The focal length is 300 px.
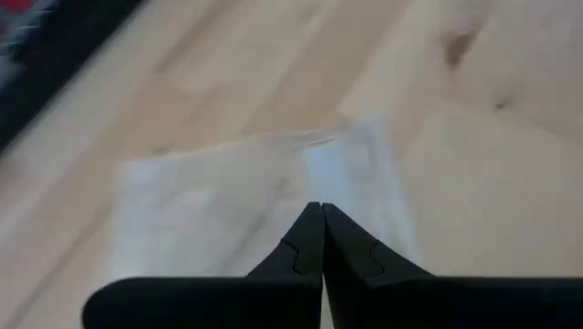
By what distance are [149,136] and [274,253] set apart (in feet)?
0.503

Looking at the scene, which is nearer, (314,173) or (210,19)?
(314,173)

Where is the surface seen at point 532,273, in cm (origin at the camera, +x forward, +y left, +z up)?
(12.7, -10.5, -4.8)

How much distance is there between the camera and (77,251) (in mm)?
167

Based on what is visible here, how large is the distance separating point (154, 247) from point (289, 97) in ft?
0.378

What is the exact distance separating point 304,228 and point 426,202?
89 mm

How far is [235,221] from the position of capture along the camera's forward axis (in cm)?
15.8

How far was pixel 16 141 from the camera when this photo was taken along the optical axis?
0.205 meters

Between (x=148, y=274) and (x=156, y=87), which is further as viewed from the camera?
(x=156, y=87)

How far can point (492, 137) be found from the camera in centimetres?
15.2

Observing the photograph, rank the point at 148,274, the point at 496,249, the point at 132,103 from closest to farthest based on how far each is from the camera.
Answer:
the point at 496,249 < the point at 148,274 < the point at 132,103

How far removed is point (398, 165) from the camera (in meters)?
0.155

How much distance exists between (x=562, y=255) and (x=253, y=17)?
224 millimetres

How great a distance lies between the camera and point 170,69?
0.208 metres

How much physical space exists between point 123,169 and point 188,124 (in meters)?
0.049

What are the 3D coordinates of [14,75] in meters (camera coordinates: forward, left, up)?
(0.203, 0.189, 0.060)

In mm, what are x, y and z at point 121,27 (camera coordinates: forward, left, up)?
(232, 133, 107)

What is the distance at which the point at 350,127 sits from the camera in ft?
0.551

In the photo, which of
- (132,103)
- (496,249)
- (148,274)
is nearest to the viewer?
(496,249)

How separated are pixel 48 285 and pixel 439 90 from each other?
9.61 inches

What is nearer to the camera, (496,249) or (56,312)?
(496,249)

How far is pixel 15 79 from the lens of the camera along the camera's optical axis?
202 mm

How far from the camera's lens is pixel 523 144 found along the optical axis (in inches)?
5.84
